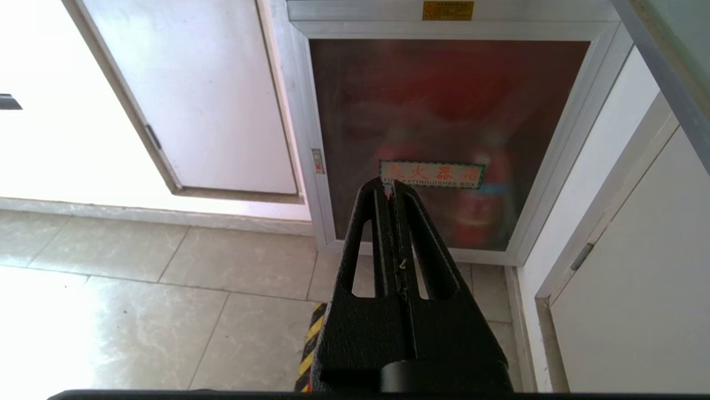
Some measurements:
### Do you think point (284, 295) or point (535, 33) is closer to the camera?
point (535, 33)

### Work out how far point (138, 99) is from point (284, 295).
0.82 m

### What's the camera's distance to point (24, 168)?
1.45 m

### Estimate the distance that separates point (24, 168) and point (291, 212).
1.10 m

